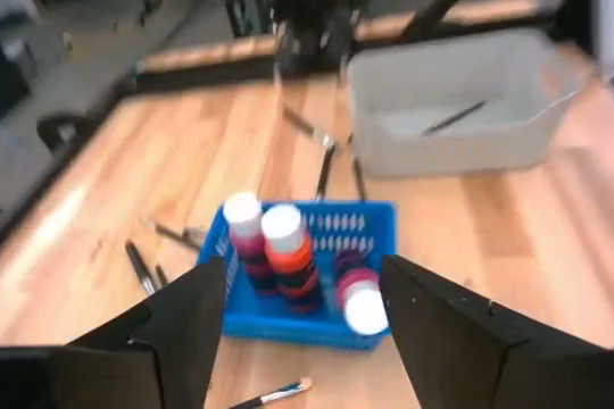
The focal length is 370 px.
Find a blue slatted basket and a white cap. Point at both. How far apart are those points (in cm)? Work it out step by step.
Blue slatted basket: pixel (349, 225), depth ≈ 32.0 cm
White cap: pixel (284, 228), depth ≈ 24.2 cm
Gap across the image ≈ 5.8 cm
Depth gap = 32.0 - 24.2 = 7.8 cm
Distance = sqrt(gap across the image^2 + depth gap^2) = sqrt(5.8^2 + 7.8^2) = 9.7 cm
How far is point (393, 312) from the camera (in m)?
0.096
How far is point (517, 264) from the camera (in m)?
0.298
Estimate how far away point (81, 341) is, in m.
0.060
